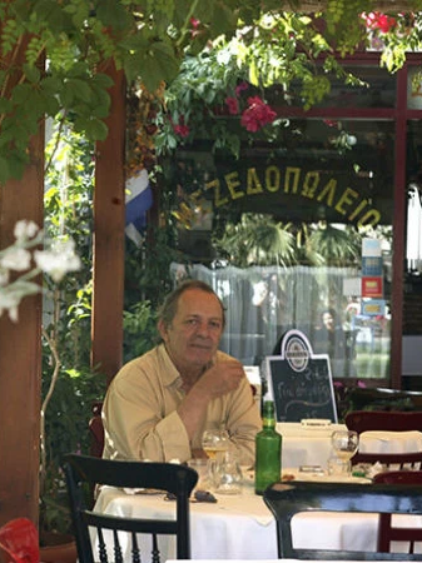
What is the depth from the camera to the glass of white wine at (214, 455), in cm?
450.0
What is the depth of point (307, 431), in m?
6.004
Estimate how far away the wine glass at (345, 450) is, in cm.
464.8
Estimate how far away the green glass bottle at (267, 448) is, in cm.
437.1
